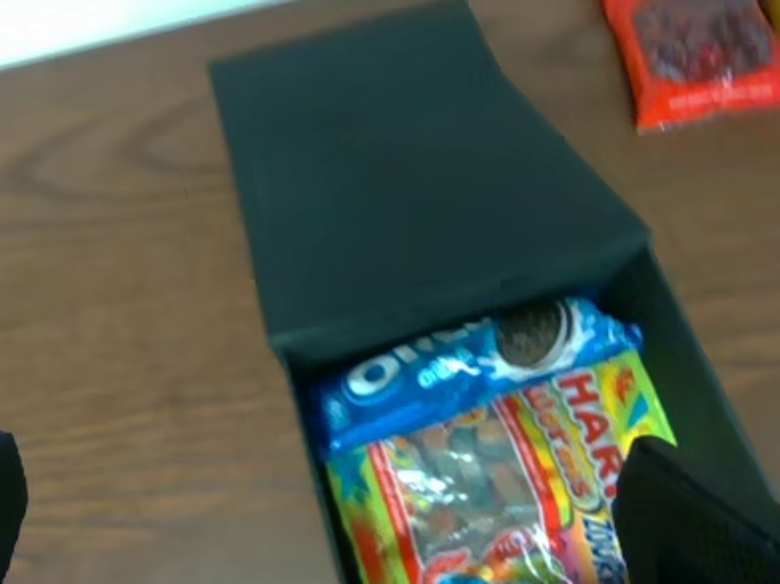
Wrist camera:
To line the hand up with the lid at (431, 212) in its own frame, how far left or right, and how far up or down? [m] Right 0.067 meters, then down 0.077 meters
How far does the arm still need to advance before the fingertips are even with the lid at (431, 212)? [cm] 26.9 centimeters
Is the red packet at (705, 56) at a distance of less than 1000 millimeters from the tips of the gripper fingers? Yes
